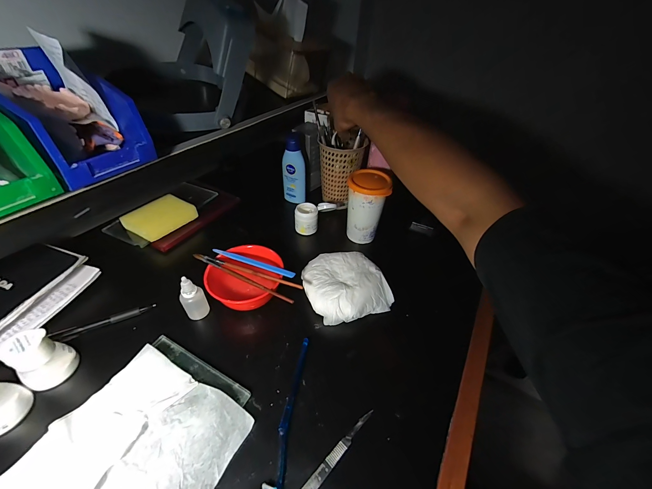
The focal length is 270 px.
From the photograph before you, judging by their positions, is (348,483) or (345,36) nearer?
(348,483)

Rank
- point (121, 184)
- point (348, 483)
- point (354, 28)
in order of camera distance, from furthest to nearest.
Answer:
point (354, 28) > point (121, 184) > point (348, 483)

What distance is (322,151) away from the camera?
0.539 meters

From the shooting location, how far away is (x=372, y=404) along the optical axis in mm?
323

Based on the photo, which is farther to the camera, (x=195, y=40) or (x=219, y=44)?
(x=195, y=40)

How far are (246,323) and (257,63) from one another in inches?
21.60

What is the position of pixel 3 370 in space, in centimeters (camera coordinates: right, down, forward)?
(-35.6, 13.9, 30.3)

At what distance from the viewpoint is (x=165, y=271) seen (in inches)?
20.04

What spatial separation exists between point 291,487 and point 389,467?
10.1 cm

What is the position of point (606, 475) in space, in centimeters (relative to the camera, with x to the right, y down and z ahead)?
(23.6, 19.4, 23.1)

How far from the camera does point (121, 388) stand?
0.308m

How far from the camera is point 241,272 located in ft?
1.301

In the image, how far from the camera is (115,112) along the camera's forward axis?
0.331 metres

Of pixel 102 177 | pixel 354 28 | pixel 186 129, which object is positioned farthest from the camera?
pixel 354 28

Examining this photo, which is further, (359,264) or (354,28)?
(354,28)

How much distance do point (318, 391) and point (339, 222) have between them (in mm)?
361

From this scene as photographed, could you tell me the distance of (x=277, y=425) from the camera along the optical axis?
0.304 m

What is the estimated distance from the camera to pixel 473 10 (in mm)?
580

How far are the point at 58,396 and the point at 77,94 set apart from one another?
38.4 cm

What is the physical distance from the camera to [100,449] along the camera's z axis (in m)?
0.267

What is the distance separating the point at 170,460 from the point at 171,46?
64.7 centimetres

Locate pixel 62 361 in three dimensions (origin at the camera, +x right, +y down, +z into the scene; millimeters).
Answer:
(-320, 143, 333)
